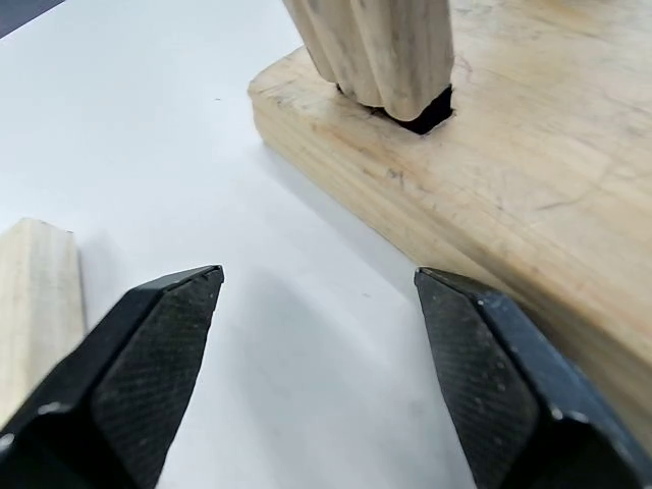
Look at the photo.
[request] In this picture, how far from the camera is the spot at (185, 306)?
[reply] 7.6 cm, roughly.
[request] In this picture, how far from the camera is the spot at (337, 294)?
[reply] 10.5 cm, roughly.
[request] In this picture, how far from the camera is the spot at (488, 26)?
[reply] 10.5 cm, roughly.
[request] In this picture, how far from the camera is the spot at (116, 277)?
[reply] 11.8 cm, roughly.
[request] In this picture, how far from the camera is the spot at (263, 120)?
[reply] 13.6 cm, roughly.
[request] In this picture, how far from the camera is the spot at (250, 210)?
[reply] 12.7 cm, roughly.
